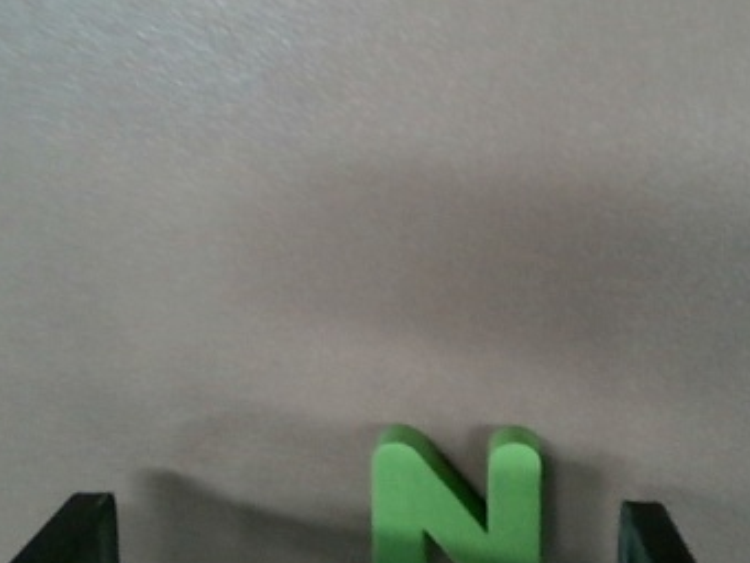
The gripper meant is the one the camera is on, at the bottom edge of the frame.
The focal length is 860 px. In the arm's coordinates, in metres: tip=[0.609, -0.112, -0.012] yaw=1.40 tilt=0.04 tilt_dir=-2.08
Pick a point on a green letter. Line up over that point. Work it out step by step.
Green letter: at (423, 500)
Where the gripper would land: (369, 540)
Error right in the picture ≈ 0.011 m
Error up in the picture ≈ 0.014 m
Picture right, in the arm's axes = (cos(yaw), sin(yaw)) = (cos(1.40), sin(1.40)) = (0.170, 0.985)
Picture up, in the arm's axes = (-sin(yaw), cos(yaw)) = (-0.985, 0.170)
Move = error right · picture right + error up · picture up = 0.011 · (0.170, 0.985) + 0.014 · (-0.985, 0.170) = (-0.012, 0.013) m
Goal = tip + move = (0.609, -0.112) + (-0.012, 0.013) = (0.597, -0.099) m
Distance to move = √((-0.012)² + 0.013²) = 0.018 m
Already lined up (within 0.02 m)? 0.018 < 0.02, so yes
